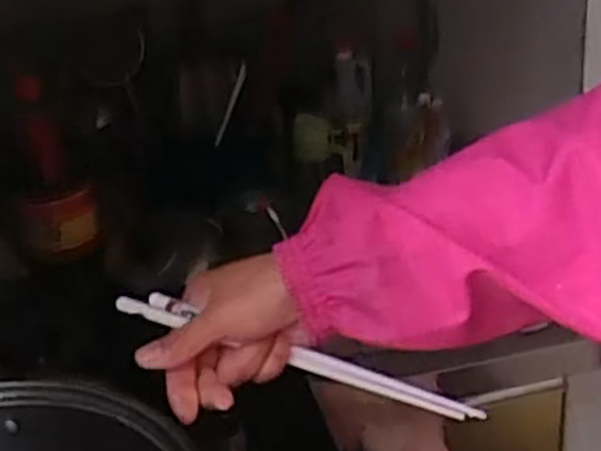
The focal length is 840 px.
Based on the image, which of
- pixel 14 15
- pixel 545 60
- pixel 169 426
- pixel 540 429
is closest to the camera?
pixel 169 426

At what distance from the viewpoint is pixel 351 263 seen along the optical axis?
464 mm

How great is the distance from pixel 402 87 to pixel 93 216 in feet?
1.879

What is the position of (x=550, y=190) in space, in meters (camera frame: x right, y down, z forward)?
(0.135, -0.019, 0.456)

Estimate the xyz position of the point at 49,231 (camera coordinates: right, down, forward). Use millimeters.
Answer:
(-349, 9, 1162)

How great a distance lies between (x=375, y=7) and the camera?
52.07 inches

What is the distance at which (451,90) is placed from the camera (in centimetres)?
154.7

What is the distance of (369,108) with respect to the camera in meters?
1.349

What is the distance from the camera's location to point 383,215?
46.9 centimetres

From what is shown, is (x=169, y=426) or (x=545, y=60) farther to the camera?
(x=545, y=60)

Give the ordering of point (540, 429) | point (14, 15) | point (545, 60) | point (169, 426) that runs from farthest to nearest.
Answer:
point (545, 60)
point (14, 15)
point (540, 429)
point (169, 426)

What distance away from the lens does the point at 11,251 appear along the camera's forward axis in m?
1.153

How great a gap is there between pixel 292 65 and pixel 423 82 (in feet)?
0.886

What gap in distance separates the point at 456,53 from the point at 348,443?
2.913ft

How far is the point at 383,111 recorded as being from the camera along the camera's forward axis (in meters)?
1.413

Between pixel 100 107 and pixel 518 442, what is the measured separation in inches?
29.28

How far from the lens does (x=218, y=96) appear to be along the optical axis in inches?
54.08

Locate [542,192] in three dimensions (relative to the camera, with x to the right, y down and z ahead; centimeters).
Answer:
(13.1, -1.8, 45.8)

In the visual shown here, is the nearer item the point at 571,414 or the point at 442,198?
the point at 442,198

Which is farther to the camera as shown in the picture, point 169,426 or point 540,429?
point 540,429

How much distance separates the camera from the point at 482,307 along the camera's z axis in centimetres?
48.3

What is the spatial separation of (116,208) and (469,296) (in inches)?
31.92

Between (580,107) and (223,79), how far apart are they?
0.949 metres
